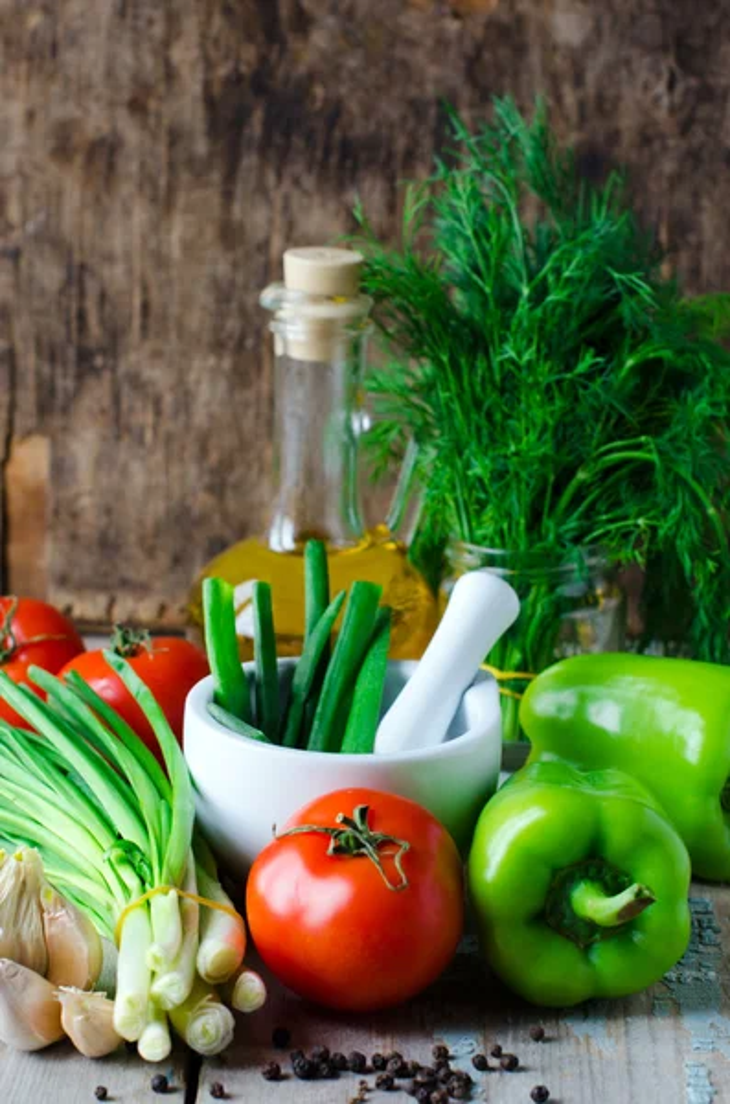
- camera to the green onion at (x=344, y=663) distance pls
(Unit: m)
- 0.834 meters
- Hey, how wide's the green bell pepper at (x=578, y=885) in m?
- 0.074 meters
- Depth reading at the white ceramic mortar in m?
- 0.754 meters
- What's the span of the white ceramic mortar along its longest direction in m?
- 0.108 meters
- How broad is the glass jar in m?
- 0.086 meters
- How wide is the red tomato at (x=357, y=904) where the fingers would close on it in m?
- 0.073 meters
